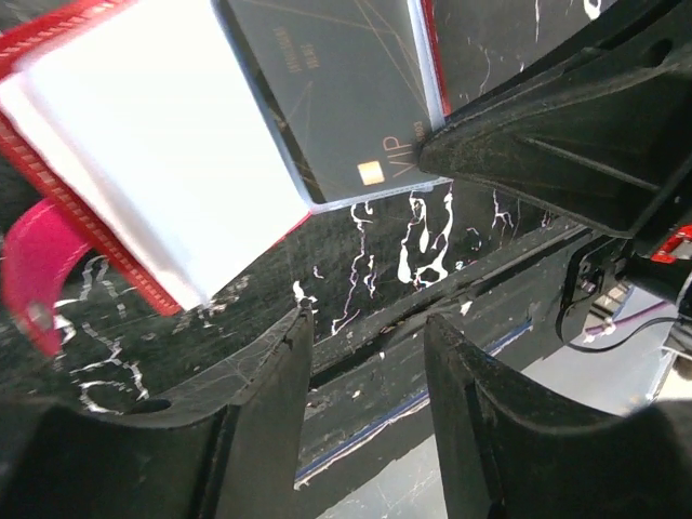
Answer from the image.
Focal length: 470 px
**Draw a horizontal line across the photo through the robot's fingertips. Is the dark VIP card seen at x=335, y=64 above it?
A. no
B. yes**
B

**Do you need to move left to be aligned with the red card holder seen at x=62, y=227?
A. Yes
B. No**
A

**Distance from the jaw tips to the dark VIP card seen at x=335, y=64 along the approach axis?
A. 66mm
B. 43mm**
A

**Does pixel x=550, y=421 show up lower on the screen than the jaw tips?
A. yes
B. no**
A

